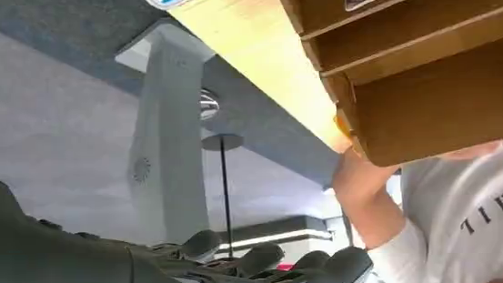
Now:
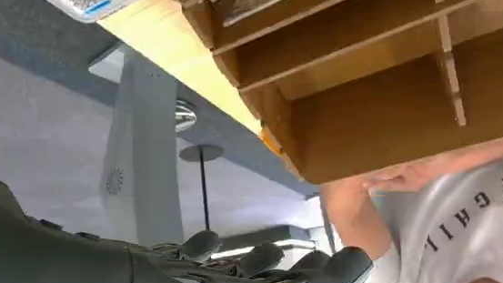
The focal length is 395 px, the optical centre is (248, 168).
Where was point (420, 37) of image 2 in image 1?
[497, 22]
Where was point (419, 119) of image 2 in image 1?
[489, 104]
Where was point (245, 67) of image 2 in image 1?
[325, 52]
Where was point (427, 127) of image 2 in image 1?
[497, 111]
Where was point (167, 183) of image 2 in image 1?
[193, 171]
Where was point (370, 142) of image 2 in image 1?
[438, 126]
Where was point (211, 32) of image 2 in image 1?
[300, 18]
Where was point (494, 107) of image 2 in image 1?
out of view
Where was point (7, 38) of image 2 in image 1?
[37, 28]
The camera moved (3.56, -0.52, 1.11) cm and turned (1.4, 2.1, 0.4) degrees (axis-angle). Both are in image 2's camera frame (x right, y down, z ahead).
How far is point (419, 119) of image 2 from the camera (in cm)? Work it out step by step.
In image 1: (489, 104)
Lens distortion: small
Without the rotation = (489, 104) rotated by (-1.4, -2.1, -0.4) degrees = (468, 114)
Parallax in x = 468 − 419 = 49 px
Pixels from centre = 468 − 248 = 220 px
Depth = (focal length × move right − pixels from centre × move ahead) ÷ parallax = (395 × 3.56 − 220 × 1.11) ÷ 49 = (1406.2 − 244.2) ÷ 49 = 1162 ÷ 49 = 23.7 cm
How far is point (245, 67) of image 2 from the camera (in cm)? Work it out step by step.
In image 1: (325, 52)
Lens distortion: small
Without the rotation = (325, 52) rotated by (-1.4, -2.1, -0.4) degrees = (309, 63)
Parallax in x = 309 − 245 = 64 px
Pixels from centre = 309 − 248 = 61 px
Depth = (focal length × move right − pixels from centre × move ahead) ÷ parallax = (395 × 3.56 − 61 × 1.11) ÷ 64 = (1406.2 − 67.71) ÷ 64 = 1338.49 ÷ 64 = 20.9 cm
